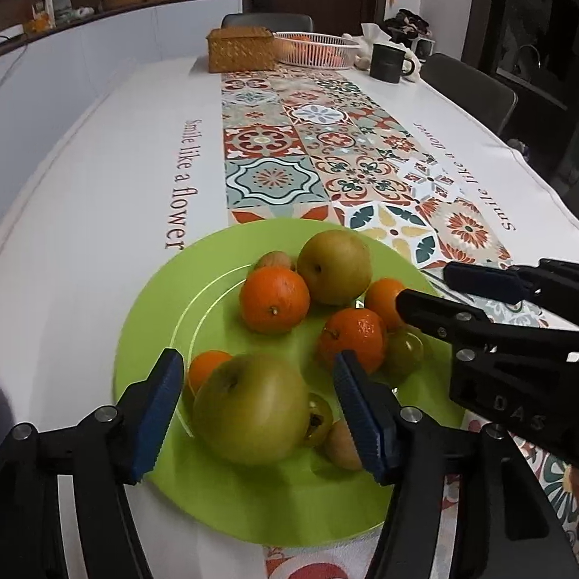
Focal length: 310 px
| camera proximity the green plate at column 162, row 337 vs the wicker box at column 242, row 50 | green plate |
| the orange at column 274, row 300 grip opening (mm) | 41 |
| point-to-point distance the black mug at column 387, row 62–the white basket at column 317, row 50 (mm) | 177 |
